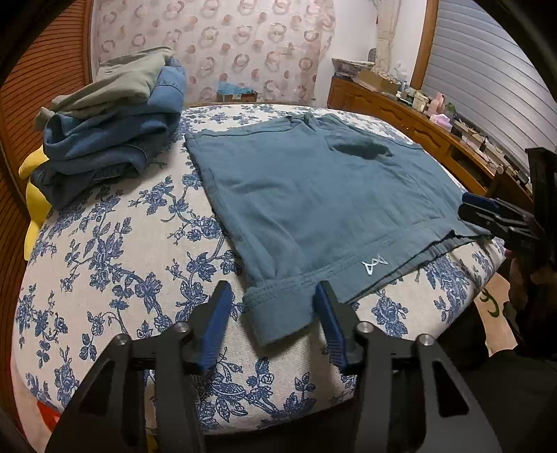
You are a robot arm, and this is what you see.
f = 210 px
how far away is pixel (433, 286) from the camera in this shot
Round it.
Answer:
15 centimetres.
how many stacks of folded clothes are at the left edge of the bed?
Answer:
There is one stack of folded clothes.
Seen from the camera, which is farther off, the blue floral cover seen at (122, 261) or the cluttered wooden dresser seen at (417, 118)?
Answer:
The cluttered wooden dresser.
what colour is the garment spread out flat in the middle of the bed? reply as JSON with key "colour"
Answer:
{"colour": "blue"}
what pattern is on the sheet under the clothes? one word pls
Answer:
Floral
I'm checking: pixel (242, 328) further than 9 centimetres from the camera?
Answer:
Yes.
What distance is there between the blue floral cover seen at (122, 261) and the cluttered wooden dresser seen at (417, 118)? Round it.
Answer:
171 centimetres.
